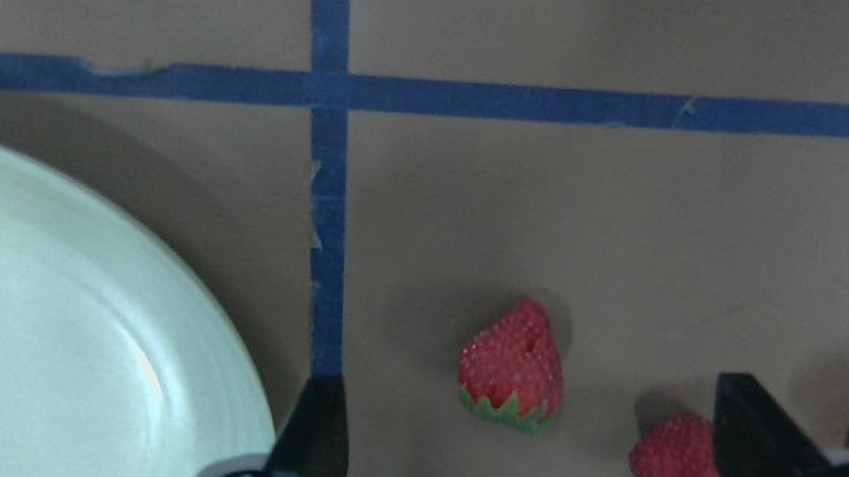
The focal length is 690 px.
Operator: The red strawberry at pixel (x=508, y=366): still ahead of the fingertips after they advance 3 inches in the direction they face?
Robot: nope
